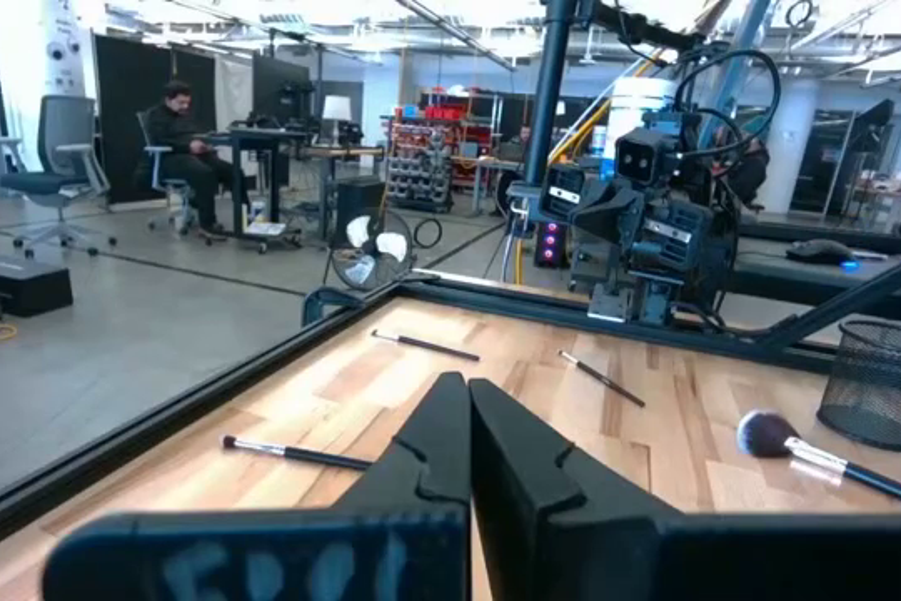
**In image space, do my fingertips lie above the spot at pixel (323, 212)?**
No.

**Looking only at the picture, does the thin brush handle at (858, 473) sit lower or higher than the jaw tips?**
In the picture, the thin brush handle at (858, 473) appears lower than the jaw tips.

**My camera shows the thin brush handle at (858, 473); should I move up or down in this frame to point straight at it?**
Head down to aim at the thin brush handle at (858, 473).

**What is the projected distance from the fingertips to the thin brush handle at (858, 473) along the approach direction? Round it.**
I'd say 20 centimetres.

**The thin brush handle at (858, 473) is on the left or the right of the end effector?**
Easy: right.

